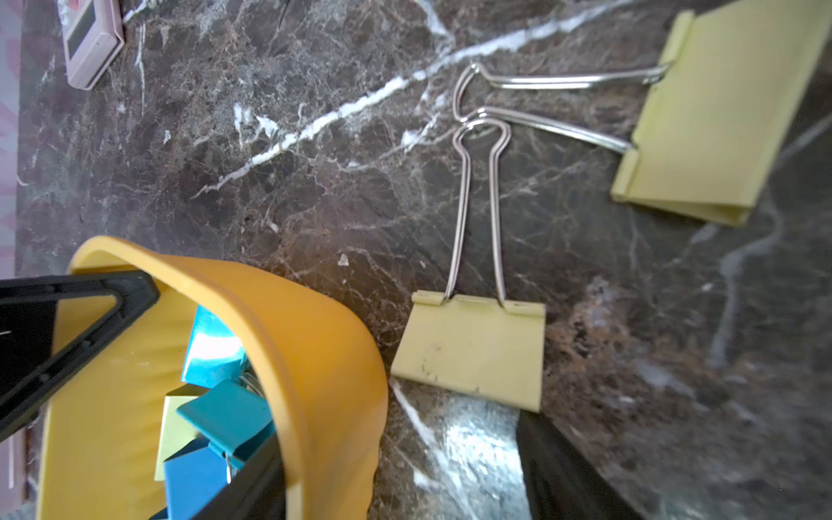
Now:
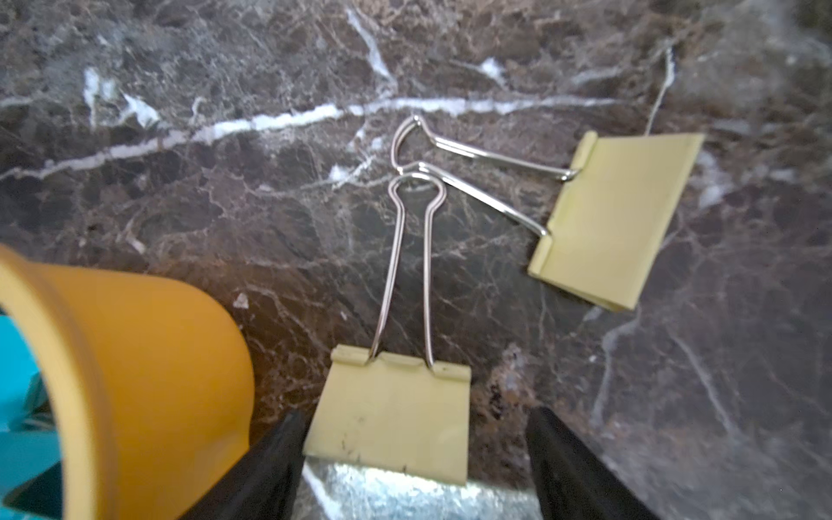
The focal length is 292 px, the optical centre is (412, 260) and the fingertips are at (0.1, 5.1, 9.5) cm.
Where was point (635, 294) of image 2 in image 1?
[754, 187]
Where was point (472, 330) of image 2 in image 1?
[548, 267]
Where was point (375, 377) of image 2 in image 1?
[450, 315]
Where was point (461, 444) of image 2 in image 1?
[534, 373]
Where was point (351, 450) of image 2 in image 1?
[430, 372]
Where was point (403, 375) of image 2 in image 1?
[476, 313]
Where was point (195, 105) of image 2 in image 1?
[300, 110]
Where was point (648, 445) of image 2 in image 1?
[804, 392]
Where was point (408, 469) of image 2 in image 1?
[481, 391]
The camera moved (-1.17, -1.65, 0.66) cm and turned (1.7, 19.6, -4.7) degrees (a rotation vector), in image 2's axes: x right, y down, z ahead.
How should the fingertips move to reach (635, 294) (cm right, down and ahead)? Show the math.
Match in image 1: (754, 187)
Lens distortion: small, but non-square pixels can throw off triangulation
Estimated depth ~ 8.4 cm
Right of the camera = (x - centre x) * depth / focal length = (635 - 412) * 8.4 / 292 = 6.4 cm
Down from the camera = (y - centre y) * depth / focal length = (294 - 260) * 8.4 / 292 = 1.0 cm
From the fingertips = (right, down, depth) - fingertips = (6.4, 1.0, 8.4) - (0.1, 5.1, 9.5) = (6.3, -4.1, -1.1) cm
Would the fingertips close on that exact spot? no
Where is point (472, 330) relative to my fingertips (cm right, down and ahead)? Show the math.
Match in image 1: (548, 267)
Lens distortion: small
With the camera's turn undone = (548, 267) rotated by (-1.7, -19.6, 4.7) degrees = (438, 281)
Disparity in y = 281 - 330 = -49 px
Pixels from centre = 281 - 260 = 21 px
Depth = (focal length * move down - pixels from centre * move ahead) / disparity = (292 * (-1.65) - 21 * 0.66) / (-49) = (-481.8 - 13.86) / (-49) = -495.66 / (-49) = 10.1 cm
Right of the camera = (x - centre x) * depth / focal length = (472 - 412) * 10.1 / 292 = 2.1 cm
Down from the camera = (y - centre y) * depth / focal length = (330 - 260) * 10.1 / 292 = 2.4 cm
From the fingertips = (right, down, depth) - fingertips = (2.1, 2.4, 10.1) - (0.1, 5.1, 9.5) = (2.0, -2.7, 0.6) cm
Would the fingertips close on that exact spot? no
